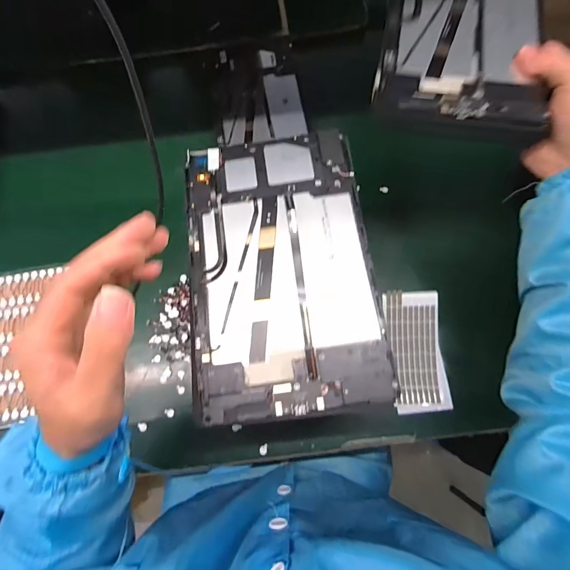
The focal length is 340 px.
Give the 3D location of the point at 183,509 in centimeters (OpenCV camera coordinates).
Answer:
(-11.8, 26.2, 40.1)

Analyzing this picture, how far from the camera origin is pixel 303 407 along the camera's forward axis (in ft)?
0.822

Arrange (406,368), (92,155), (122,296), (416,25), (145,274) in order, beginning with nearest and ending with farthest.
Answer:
(122,296)
(145,274)
(416,25)
(406,368)
(92,155)

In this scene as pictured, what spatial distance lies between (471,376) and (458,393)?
3.7cm

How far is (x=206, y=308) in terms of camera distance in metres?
0.277

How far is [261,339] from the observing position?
270 mm

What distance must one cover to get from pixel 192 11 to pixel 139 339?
1.868ft

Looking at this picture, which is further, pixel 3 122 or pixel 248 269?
pixel 3 122

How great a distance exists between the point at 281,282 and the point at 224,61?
49.8 centimetres

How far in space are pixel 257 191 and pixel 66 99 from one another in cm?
79.0

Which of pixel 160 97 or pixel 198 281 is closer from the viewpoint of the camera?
pixel 198 281

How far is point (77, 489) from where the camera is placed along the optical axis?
9.17 inches

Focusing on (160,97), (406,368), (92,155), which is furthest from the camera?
(160,97)

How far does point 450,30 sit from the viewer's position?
1.130 ft

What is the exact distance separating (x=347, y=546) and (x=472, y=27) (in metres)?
0.483

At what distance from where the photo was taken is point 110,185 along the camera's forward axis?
58.6 cm

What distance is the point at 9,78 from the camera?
0.681 meters

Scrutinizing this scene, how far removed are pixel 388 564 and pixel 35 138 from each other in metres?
1.003

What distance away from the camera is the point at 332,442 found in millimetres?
430

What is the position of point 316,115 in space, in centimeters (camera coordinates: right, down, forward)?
(5.1, -27.0, 54.6)

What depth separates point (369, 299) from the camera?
0.273 metres

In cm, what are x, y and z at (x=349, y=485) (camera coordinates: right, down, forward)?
(9.9, 30.6, 52.5)
